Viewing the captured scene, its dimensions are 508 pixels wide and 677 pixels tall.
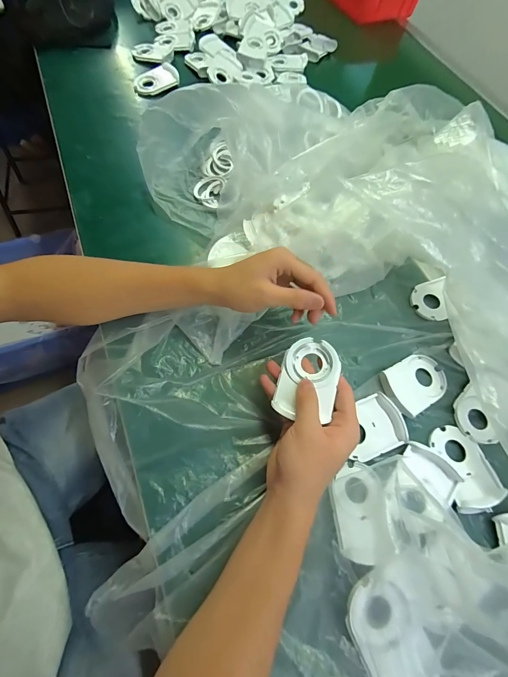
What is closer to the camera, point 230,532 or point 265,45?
point 230,532

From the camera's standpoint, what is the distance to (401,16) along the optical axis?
0.811 m

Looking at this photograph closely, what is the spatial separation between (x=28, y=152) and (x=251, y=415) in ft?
6.141

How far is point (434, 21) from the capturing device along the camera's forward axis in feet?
4.176

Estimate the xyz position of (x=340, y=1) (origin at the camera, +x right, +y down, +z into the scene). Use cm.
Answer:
(24.7, -97.5, 85.5)

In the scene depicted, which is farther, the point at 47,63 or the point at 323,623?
the point at 47,63

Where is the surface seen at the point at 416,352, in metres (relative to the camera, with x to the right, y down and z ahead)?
(0.204, 0.017, 0.399)

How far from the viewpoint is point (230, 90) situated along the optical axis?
408 millimetres

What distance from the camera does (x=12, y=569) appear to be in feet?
1.137

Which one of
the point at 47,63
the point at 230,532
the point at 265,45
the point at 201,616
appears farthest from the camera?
the point at 265,45

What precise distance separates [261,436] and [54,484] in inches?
12.68

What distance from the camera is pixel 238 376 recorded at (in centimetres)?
35.9

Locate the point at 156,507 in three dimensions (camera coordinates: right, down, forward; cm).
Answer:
(-9.3, 15.9, 30.0)

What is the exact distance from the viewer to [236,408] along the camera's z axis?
34.3cm

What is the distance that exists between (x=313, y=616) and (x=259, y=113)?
58.4 cm

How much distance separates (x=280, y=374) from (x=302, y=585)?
7.28 inches

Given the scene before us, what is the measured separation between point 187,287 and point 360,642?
34.4cm

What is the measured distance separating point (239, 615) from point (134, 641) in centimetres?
11.5

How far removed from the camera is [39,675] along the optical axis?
30.5 cm

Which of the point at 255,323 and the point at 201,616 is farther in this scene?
the point at 255,323

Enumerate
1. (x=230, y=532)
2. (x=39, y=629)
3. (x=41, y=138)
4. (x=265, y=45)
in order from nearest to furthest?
(x=230, y=532) → (x=39, y=629) → (x=265, y=45) → (x=41, y=138)

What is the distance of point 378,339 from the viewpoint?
0.398 metres

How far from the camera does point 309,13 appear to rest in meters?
0.933
